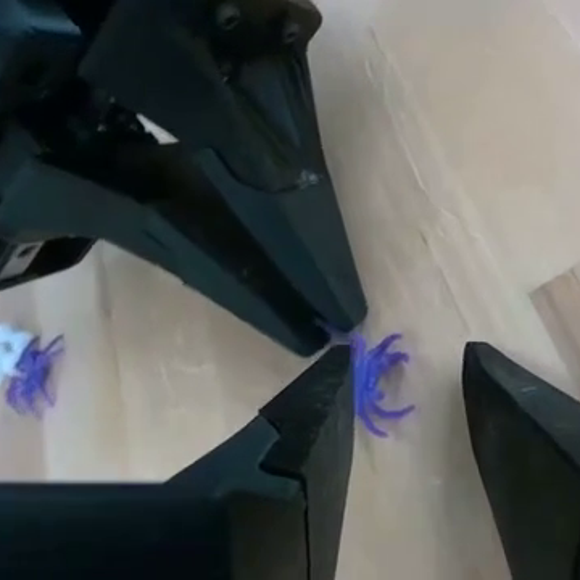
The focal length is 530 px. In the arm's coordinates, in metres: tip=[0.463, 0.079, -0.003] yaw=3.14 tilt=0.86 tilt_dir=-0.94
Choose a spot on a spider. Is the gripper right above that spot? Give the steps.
Spider: pixel (376, 379)
Where the gripper would land: (442, 383)
Error right in the picture ≈ -0.018 m
Error up in the picture ≈ 0.002 m
Picture right, in the arm's axes = (cos(yaw), sin(yaw)) = (cos(3.14), sin(3.14)) = (-1.000, 0.002)
Picture up, in the arm's axes = (-sin(yaw), cos(yaw)) = (-0.002, -1.000)
Move = error right × picture right + error up × picture up = -0.018 × (-1.000, 0.002) + 0.002 × (-0.002, -1.000) = (0.018, -0.002) m
Goal = tip + move = (0.463, 0.079) + (0.018, -0.002) = (0.481, 0.077) m
Distance to move = √(0.018² + (-0.002)²) = 0.018 m
Lined up (within 0.02 m)? 0.018 < 0.02, so yes
